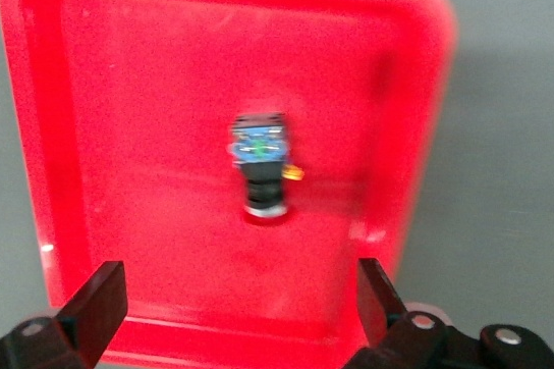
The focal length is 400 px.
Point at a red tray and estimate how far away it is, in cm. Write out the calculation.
Location: (93, 90)
Endpoints: (23, 150), (416, 184)
Apparent size = sqrt((416 - 23)**2 + (184 - 150)**2) = 394 px
Actual size ~ 27.2 cm
Depth = focal length * actual size / apparent size = 400 * 27.2 / 394 = 27.6 cm
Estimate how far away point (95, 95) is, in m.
0.277
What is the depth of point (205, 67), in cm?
26.5
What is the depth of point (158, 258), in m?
0.329
